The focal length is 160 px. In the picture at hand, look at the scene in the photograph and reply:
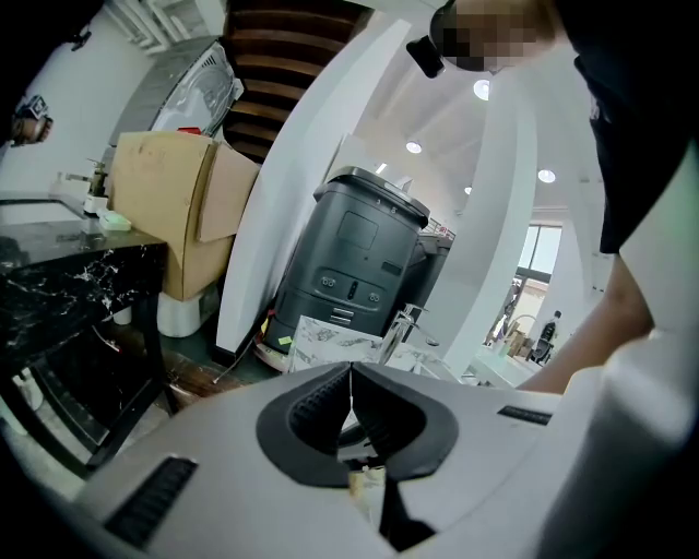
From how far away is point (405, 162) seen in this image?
4.25m

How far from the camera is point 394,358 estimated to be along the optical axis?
44.7 cm

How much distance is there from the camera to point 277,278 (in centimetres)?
115.7

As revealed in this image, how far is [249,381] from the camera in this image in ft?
1.98

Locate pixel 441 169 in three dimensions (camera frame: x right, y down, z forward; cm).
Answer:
(291.6, -352.5, 424.0)

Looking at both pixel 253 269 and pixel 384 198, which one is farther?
pixel 384 198

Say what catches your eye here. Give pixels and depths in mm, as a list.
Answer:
- grey machine (360,263): 711 mm

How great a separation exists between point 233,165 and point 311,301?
56.7 cm

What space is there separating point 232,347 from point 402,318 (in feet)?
2.34

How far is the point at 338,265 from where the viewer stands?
69.2cm

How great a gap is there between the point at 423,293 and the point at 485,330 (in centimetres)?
48.5

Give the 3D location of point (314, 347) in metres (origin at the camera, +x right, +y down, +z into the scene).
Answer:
(-0.081, 0.153, 0.358)

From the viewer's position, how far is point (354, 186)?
2.073ft

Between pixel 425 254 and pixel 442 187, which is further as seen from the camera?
pixel 442 187

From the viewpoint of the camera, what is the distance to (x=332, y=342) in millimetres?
403

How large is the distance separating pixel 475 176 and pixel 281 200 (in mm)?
930

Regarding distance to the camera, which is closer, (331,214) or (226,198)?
(226,198)

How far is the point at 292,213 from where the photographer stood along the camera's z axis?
864mm
